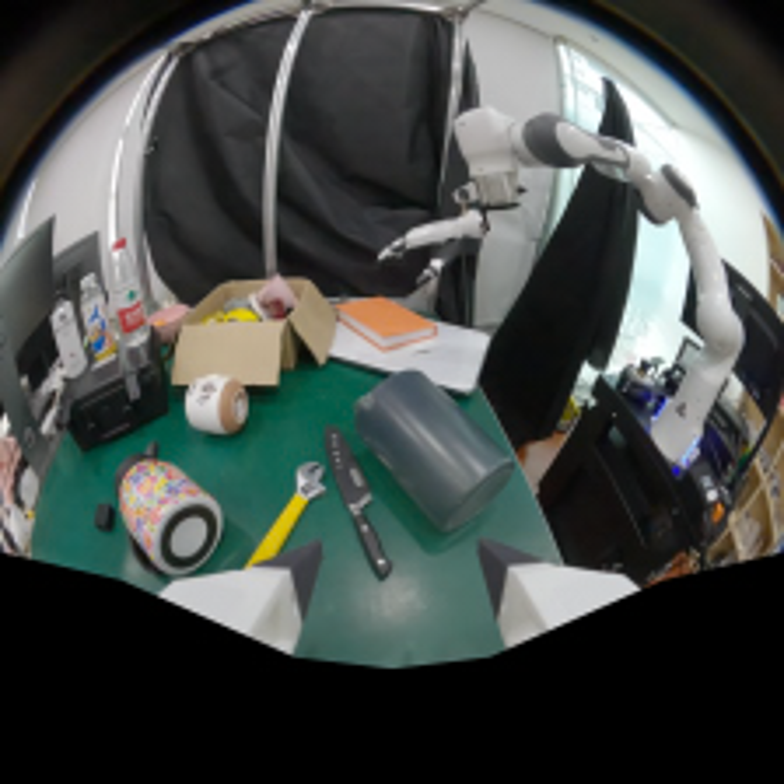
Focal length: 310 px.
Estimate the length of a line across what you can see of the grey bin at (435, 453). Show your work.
True span ≈ 11.1 cm
Edges: (397, 478), (464, 412)
Apparent span = sqrt((464 - 397)^2 + (478 - 412)^2) = 94 px
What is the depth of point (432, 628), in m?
0.259
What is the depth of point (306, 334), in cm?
59.1
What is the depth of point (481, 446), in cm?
32.3
